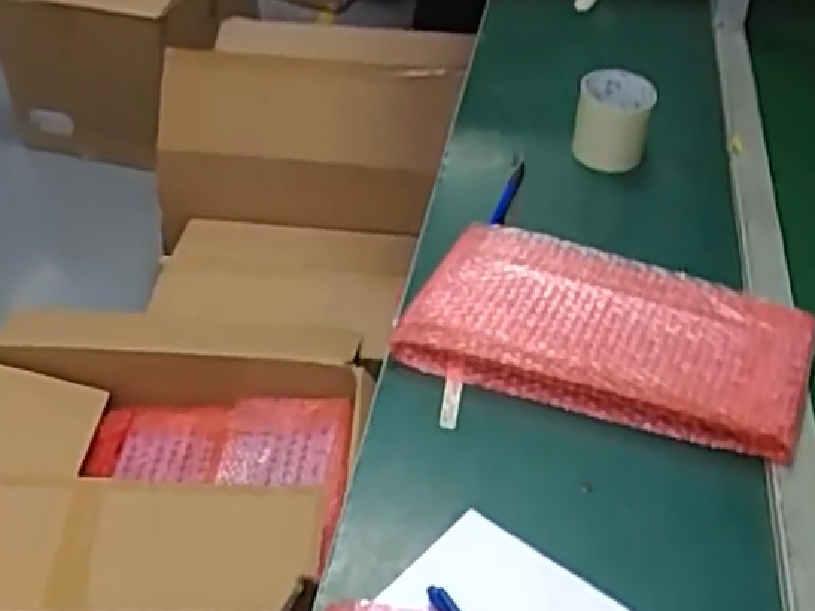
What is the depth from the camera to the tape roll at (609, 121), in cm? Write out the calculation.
Edge pixels: (614, 67), (614, 174)
True size parallel to the image plane ≈ 11.3 cm
Size in pixels = 174 − 67 = 107 px
Focal length ≈ 990 px
Depth = focal length × true size ÷ size in pixels = 990 × 11.3 ÷ 107 = 104.6 cm
